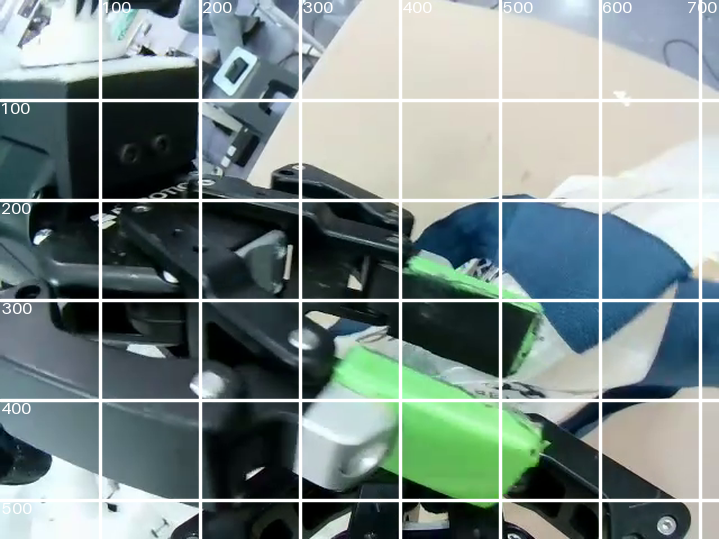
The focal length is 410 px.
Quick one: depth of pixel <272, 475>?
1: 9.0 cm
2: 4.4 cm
1
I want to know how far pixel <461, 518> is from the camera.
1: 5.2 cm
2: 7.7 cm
2
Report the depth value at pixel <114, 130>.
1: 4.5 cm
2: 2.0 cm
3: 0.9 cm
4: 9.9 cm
4
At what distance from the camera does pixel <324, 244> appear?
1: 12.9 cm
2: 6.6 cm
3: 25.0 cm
1
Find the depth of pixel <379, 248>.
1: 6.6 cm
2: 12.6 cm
2
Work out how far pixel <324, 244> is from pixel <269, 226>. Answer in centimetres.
1.8 cm.
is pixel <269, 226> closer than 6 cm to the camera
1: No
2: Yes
1
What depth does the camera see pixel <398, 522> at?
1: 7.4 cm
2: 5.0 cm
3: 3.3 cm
1
